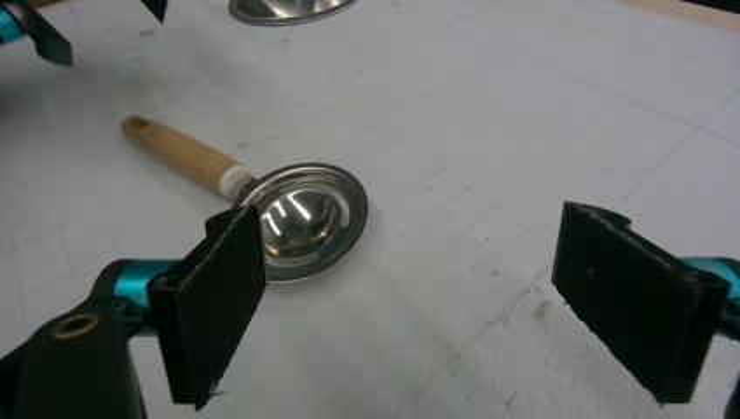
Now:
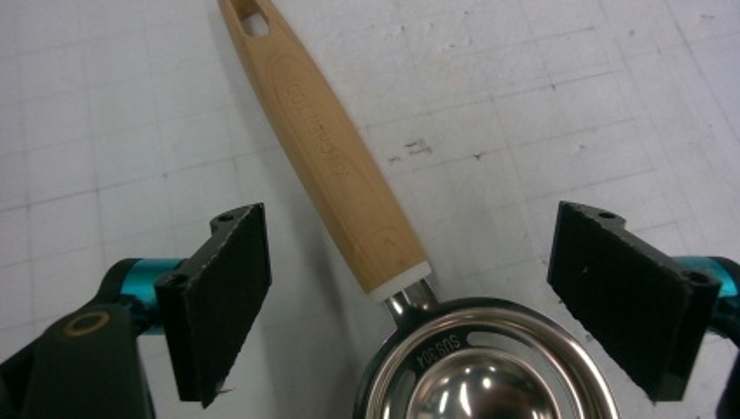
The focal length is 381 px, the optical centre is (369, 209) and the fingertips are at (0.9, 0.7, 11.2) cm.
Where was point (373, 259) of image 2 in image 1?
[214, 171]
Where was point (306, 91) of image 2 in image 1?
[171, 134]
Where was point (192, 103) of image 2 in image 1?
[115, 174]
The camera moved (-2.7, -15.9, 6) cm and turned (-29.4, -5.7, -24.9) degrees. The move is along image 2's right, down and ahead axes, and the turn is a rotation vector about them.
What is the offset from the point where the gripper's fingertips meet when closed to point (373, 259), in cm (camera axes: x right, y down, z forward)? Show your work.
Same point in image 1: (214, 171)
Lens distortion: small
With the camera's turn undone = (214, 171) rotated by (29.4, 5.7, 24.9) degrees = (308, -122)
Parallax in y = -122 - 259 = -381 px
Pixels from centre = -122 - 209 = -331 px
Depth = (focal length · move down - pixels from centre · move ahead) / parallax = (381 · (-15.9) - (-331) · 6) / (-381) = (-6057.9 - (-1986)) / (-381) = -4071.9 / (-381) = 10.7 cm
Right of the camera = (x - centre x) · depth / focal length = (373 - 369) · 10.7 / 381 = 0.1 cm
Down from the camera = (y - centre y) · depth / focal length = (259 - 209) · 10.7 / 381 = 1.4 cm
From the fingertips = (right, down, depth) - fingertips = (0.1, 1.4, 10.7) - (0.9, 0.7, 11.2) = (-0.8, 0.7, -0.5) cm
Between the fingers? yes
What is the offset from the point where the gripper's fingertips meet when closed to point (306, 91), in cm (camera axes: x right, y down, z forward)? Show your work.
Same point in image 1: (171, 134)
Lens distortion: small
With the camera's turn undone = (171, 134) rotated by (29.4, 5.7, 24.9) degrees = (271, -205)
Parallax in y = -205 - 91 = -296 px
Pixels from centre = -205 - 209 = -414 px
Depth = (focal length · move down - pixels from centre · move ahead) / parallax = (381 · (-15.9) - (-414) · 6) / (-296) = (-6057.9 - (-2484)) / (-296) = -3573.9 / (-296) = 12.1 cm
Right of the camera = (x - centre x) · depth / focal length = (306 - 369) · 12.1 / 381 = -2.0 cm
Down from the camera = (y - centre y) · depth / focal length = (91 - 209) · 12.1 / 381 = -3.7 cm
From the fingertips = (right, down, depth) - fingertips = (-2.0, -3.7, 12.1) - (0.9, 0.7, 11.2) = (-2.9, -4.4, 0.9) cm
Between the fingers? no
